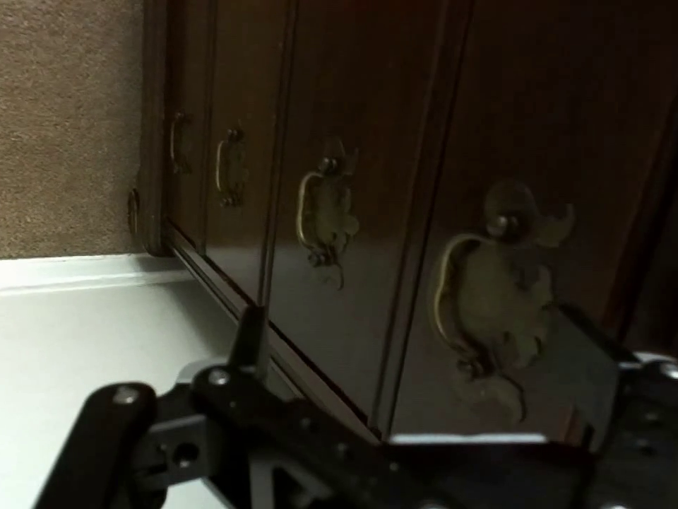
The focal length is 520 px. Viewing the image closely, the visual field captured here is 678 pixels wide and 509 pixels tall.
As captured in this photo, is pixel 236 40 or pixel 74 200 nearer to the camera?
pixel 236 40

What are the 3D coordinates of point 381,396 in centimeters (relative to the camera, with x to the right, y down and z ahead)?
(2.3, 7.9, 29.1)

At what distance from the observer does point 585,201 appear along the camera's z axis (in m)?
0.180

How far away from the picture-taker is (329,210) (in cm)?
33.3

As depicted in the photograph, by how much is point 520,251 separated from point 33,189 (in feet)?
2.358

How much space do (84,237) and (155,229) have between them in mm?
143

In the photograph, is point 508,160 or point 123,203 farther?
point 123,203

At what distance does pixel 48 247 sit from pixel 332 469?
0.795 meters

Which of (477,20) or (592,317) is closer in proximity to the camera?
(592,317)

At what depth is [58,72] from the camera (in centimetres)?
68.2

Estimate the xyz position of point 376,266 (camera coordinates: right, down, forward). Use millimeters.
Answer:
(21, 7, 290)

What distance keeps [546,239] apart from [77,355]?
52.5cm

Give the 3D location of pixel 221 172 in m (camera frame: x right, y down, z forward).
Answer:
(-0.113, -0.078, 0.492)

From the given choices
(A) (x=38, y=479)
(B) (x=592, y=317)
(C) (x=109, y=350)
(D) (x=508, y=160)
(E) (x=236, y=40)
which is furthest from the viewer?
(C) (x=109, y=350)

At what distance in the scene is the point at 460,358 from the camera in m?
0.232

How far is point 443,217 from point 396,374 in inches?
3.55

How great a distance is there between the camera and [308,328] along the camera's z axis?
0.367 m

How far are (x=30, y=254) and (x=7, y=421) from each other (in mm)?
366

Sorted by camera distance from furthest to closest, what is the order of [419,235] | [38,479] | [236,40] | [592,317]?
[236,40]
[38,479]
[419,235]
[592,317]

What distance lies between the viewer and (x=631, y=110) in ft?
0.545

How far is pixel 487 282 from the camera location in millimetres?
217

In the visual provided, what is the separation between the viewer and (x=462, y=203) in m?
0.229

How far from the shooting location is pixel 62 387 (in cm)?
50.0
